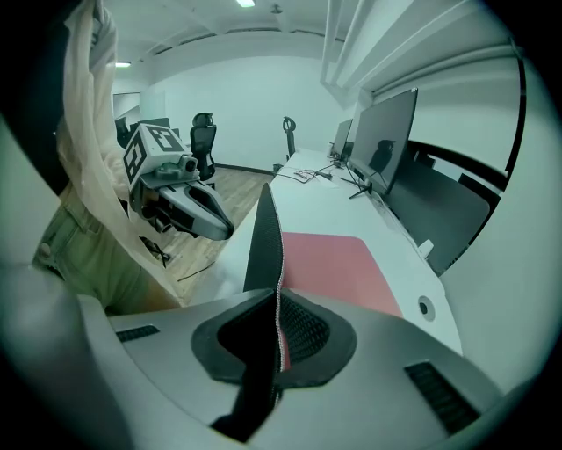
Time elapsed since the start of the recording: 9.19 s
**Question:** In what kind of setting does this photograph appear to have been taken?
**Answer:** An indoor office

**Question:** I'd like to know the distance between the mat seen at (x=334, y=269) and the spot at (x=213, y=146).
**Answer:** 3.63 metres

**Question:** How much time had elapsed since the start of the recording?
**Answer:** 9.19 s

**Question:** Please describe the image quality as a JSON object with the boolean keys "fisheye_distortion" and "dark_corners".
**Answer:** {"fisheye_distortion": true, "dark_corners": true}

**Question:** In this picture, how far from the camera is the mat seen at (x=334, y=269)?
**Answer:** 0.25 metres

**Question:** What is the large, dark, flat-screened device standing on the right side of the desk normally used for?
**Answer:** Displaying computer output

